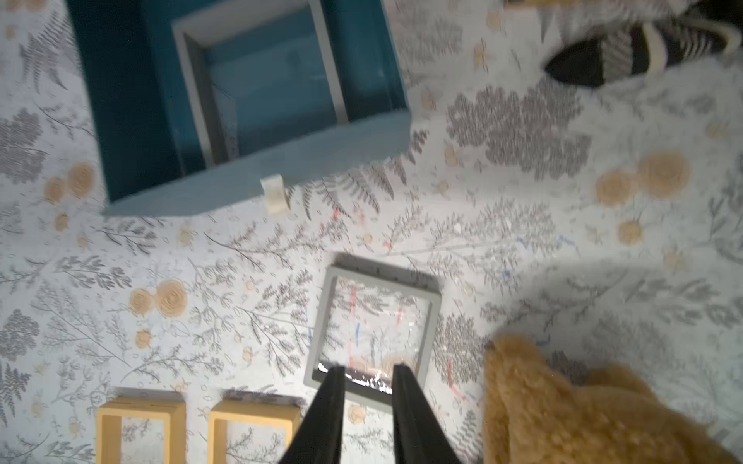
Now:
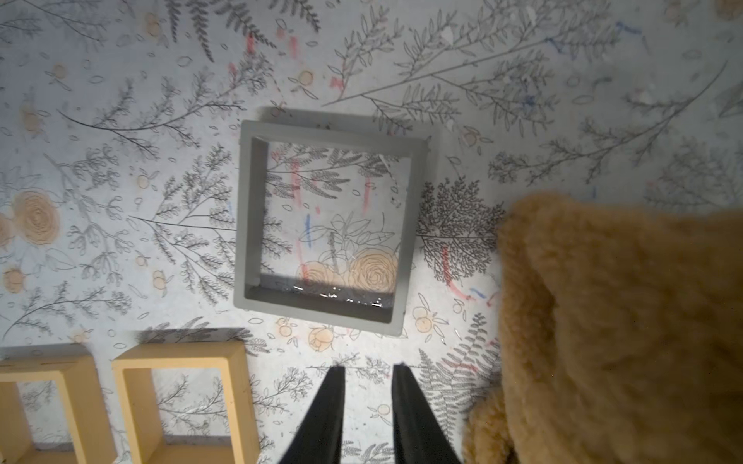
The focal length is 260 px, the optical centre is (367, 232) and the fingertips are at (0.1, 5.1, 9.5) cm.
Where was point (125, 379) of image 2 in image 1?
[214, 427]
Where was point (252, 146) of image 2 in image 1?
[332, 279]
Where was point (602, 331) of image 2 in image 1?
[524, 447]
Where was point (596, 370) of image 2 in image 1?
out of view
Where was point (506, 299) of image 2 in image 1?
[487, 406]
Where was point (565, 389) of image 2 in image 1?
out of view
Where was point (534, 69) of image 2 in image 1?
[510, 255]
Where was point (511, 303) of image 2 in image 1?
[489, 411]
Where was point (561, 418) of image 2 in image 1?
out of view
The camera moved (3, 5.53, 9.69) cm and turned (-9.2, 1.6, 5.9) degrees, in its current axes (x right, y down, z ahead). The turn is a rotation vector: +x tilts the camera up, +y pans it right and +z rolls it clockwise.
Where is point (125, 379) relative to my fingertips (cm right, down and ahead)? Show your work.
In image 1: (214, 427)
Lens distortion: small
Without the rotation = (214, 427) rotated by (9.2, -1.6, -5.9) degrees = (237, 384)
Disparity in x = 237 - 125 = 112 px
Pixels from centre = 237 - 367 = -130 px
Depth = (focal length * move right - pixels from centre * move ahead) / disparity = (260 * 3 - (-130) * 9.69) / 112 = (780 - (-1259.7)) / 112 = 2039.7 / 112 = 18.2 cm
Right of the camera ≈ -17.0 cm
Down from the camera ≈ 9.7 cm
Offset = (right, down, depth) - fingertips = (-17.0, 9.7, 18.2) - (0.1, 5.1, 9.5) = (-17.1, 4.6, 8.7) cm
If I closed now, would that point be between the fingertips? no
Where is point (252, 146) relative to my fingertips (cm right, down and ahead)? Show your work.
In image 1: (332, 279)
Lens distortion: small, but non-square pixels can throw off triangulation
Depth by eye ≈ 15.5 cm
Right of the camera ≈ -6.9 cm
Down from the camera ≈ -4.7 cm
Offset = (right, down, depth) - fingertips = (-6.9, -4.7, 15.5) - (0.1, 5.1, 9.5) = (-7.0, -9.8, 6.0) cm
If I closed now, would that point be between the fingertips? no
